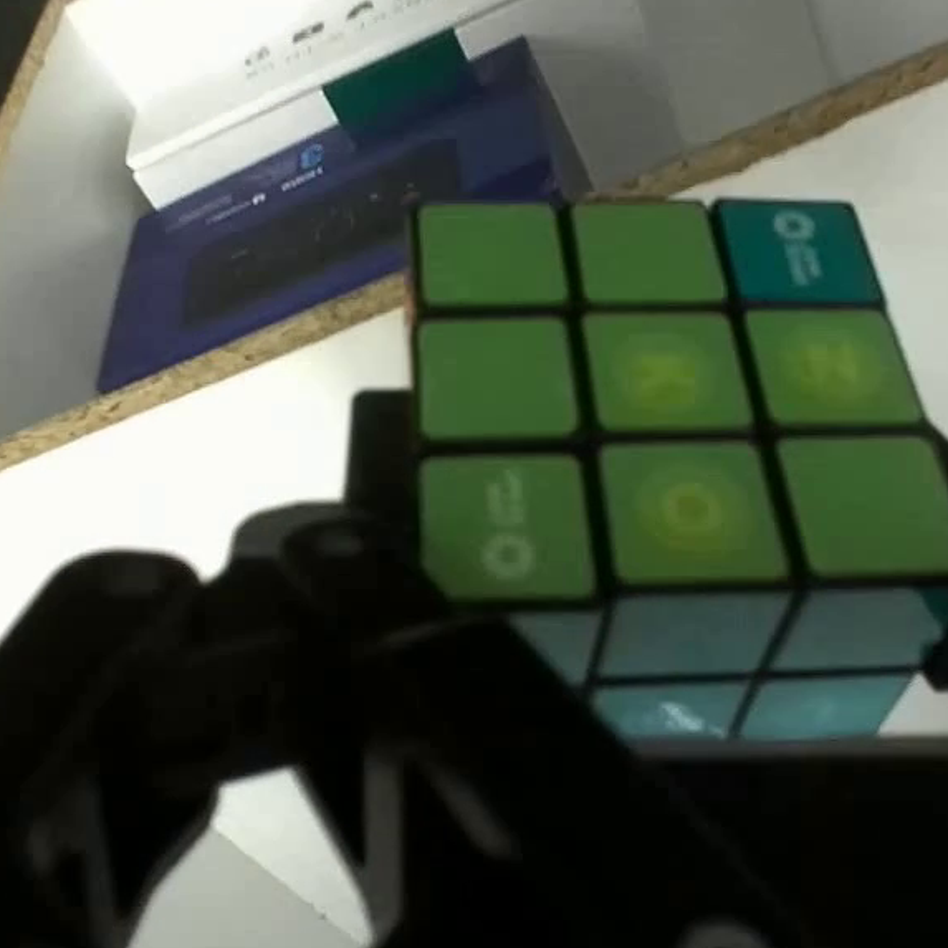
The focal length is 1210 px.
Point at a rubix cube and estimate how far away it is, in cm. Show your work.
Position in the image: (690, 510)
Edges: (416, 474), (944, 468)
Size in pixels = √((944 - 416)² + (474 - 468)²) = 528 px
True size ≈ 6.1 cm
Depth = focal length × true size / size in pixels = 1210 × 6.1 / 528 = 14.0 cm
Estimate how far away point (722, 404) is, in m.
0.148
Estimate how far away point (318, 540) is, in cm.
12.4
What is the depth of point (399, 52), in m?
0.440
